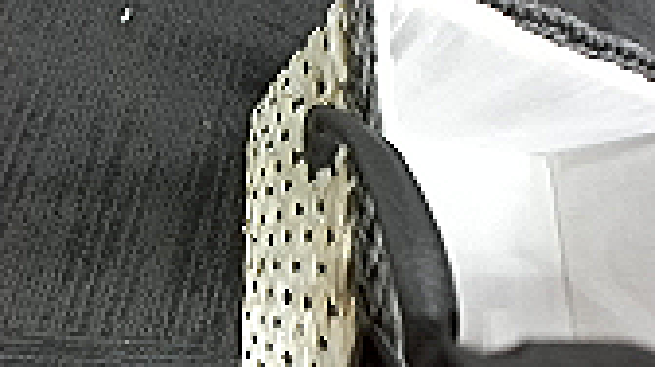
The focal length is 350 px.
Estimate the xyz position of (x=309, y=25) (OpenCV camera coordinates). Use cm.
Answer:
(-1.3, -16.6, 34.6)

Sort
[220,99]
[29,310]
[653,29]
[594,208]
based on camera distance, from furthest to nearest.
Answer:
[653,29] → [594,208] → [220,99] → [29,310]

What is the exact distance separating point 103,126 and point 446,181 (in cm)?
30.6

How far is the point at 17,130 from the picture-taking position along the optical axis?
0.230 m

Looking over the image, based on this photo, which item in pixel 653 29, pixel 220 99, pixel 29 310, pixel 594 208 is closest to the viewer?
pixel 29 310

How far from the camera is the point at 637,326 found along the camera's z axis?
0.335 meters

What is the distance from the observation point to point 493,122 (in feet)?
1.018

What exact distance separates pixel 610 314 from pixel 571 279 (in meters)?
0.046

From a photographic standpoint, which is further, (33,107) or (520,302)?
(520,302)

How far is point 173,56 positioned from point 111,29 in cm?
4.6

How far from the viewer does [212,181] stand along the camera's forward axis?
0.278m

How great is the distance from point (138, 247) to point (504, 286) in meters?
0.350

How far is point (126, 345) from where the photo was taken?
0.236m

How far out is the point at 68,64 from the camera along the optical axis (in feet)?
0.815

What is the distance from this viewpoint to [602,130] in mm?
332

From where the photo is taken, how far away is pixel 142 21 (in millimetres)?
275

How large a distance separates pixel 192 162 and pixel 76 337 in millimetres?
141

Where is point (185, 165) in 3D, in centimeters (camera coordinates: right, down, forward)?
(-10.7, -2.1, 27.1)

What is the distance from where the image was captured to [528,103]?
0.276 metres

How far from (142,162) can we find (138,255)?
0.225 feet

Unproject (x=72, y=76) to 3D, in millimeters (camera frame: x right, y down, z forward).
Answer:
(-179, -84, 248)

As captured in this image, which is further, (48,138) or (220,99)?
(220,99)
